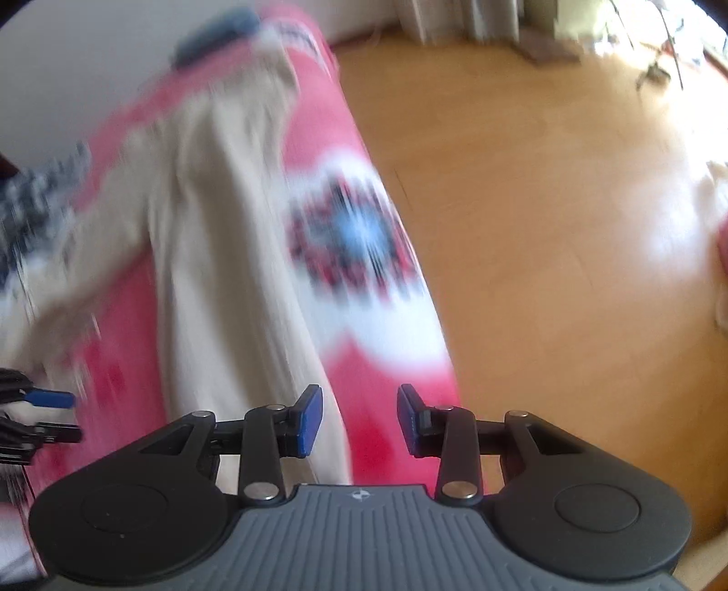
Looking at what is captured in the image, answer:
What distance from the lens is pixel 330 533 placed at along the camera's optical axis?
4.8cm

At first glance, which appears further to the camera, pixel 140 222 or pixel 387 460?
pixel 140 222

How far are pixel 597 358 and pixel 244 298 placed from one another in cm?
72.6

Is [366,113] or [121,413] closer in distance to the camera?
[121,413]

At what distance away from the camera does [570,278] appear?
0.701 meters

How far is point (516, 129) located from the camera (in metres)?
0.892

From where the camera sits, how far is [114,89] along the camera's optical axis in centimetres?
111.1

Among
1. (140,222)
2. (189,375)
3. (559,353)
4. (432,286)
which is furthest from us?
(432,286)

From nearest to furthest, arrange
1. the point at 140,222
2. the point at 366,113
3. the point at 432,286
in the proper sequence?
the point at 140,222 → the point at 432,286 → the point at 366,113

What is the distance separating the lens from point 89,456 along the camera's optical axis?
29.6 cm

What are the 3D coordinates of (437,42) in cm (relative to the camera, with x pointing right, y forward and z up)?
(36.1, 118.5, 126.2)

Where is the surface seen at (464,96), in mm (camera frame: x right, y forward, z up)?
(374, 1001, 781)

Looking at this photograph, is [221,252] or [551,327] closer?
[221,252]

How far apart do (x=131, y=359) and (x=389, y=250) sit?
0.998 ft

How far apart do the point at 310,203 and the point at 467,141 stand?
835 mm

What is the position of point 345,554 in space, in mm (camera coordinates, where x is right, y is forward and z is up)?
(-2, 43, -37)

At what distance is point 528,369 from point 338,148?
23.05 inches

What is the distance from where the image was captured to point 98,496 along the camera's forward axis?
0.044 metres

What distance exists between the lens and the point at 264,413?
0.316 ft

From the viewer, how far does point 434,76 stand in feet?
3.546

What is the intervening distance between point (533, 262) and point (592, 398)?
0.349m

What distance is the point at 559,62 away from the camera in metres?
0.970

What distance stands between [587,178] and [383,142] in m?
0.645
